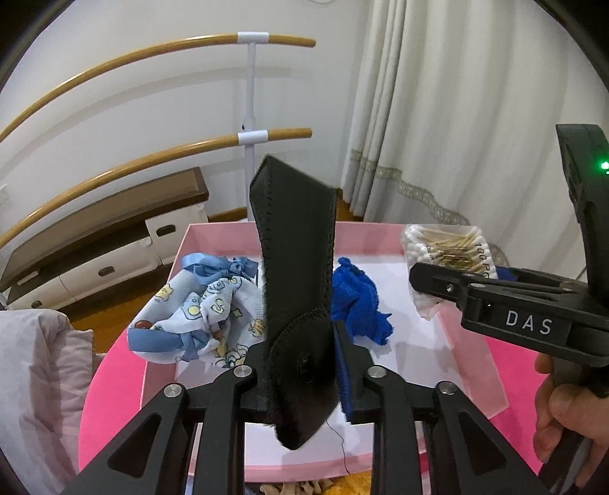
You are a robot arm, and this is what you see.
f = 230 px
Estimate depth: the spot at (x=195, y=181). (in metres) Around 0.992 metres.
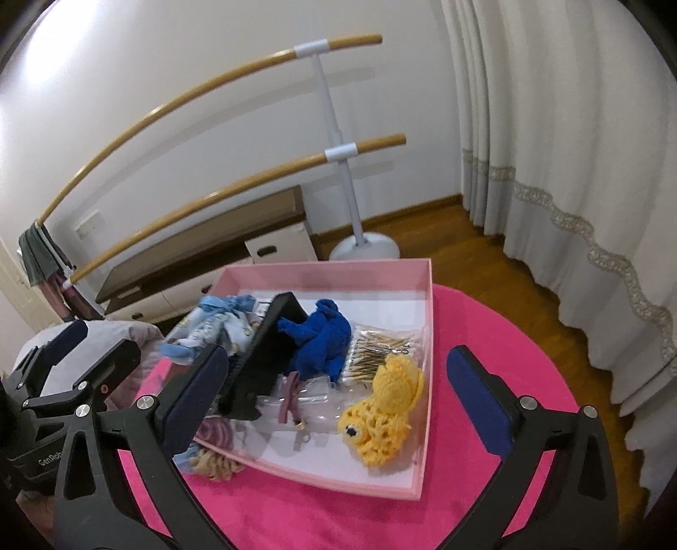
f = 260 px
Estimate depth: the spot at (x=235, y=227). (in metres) Around 1.182 metres.
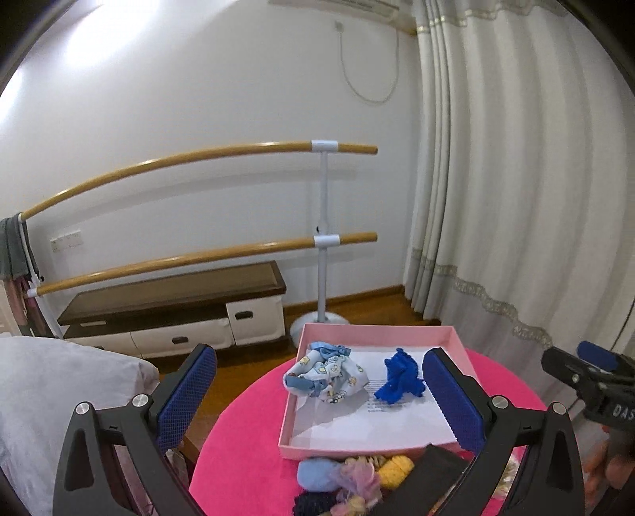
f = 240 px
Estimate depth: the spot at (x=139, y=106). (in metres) Around 0.816 metres.
